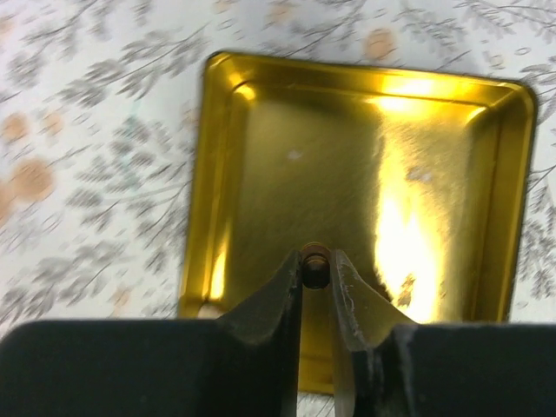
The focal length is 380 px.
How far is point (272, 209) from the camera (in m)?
0.240
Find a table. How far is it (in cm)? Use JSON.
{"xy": [78, 129], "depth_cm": 25.1}
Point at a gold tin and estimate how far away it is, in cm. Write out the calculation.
Position in the image: (366, 74)
Edge pixels: (194, 183), (521, 215)
Size in the image = sqrt((521 - 194)^2 + (215 - 183)^2) = 329 px
Actual size ≈ 16.6 cm
Depth = focal length * actual size / size in the image = 380 * 16.6 / 329 = 19.2 cm
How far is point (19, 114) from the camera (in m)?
0.254
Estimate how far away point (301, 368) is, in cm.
24.3
